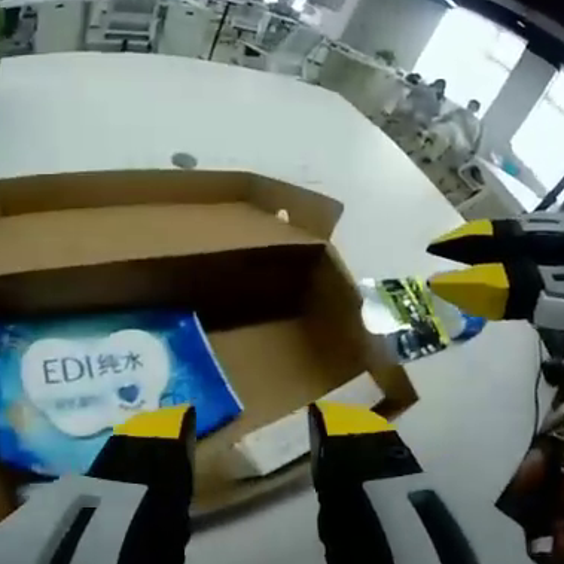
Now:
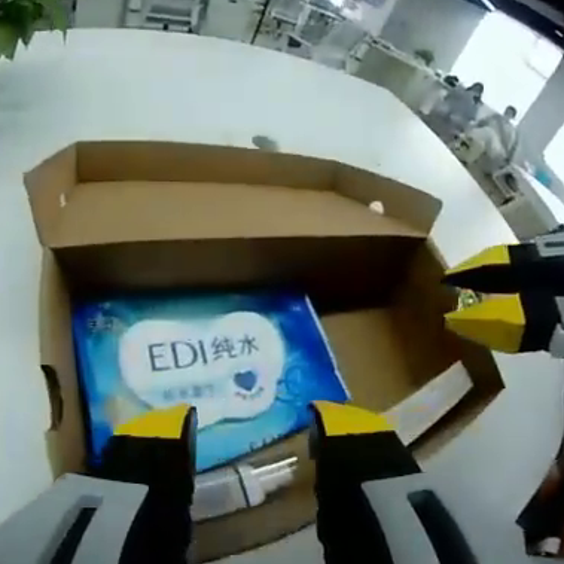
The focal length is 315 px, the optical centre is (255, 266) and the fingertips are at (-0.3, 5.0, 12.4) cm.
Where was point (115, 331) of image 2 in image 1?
[19, 349]
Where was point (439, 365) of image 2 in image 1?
[350, 375]
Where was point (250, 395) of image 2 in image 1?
[132, 406]
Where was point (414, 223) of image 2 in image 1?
[315, 230]
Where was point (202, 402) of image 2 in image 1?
[87, 412]
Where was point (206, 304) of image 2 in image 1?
[94, 324]
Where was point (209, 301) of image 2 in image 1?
[97, 321]
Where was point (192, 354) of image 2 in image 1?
[79, 369]
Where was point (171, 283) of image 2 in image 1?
[69, 305]
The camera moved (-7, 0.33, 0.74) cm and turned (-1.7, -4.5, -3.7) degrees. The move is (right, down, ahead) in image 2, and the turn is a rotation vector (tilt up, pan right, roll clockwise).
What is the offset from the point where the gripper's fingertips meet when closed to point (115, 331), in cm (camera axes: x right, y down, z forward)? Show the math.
Match in image 1: (19, 349)
Lens distortion: too large to triangulate
Depth: about 17.4 cm
Right of the camera: about -8.5 cm
Down from the camera: about 3.9 cm
From the fingertips = (right, down, depth) - fingertips = (-8.5, 3.9, 17.4) - (-0.3, 5.0, 12.4) = (-8.2, -1.1, 5.0) cm
Between the fingers? no
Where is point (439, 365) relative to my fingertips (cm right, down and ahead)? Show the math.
Match in image 1: (350, 375)
Lens distortion: too large to triangulate
Depth: about 23.7 cm
Right of the camera: about 16.5 cm
Down from the camera: about 8.9 cm
From the fingertips = (right, down, depth) - fingertips = (16.5, 8.9, 23.7) - (-0.3, 5.0, 12.4) = (16.8, 3.9, 11.3) cm
Between the fingers? no
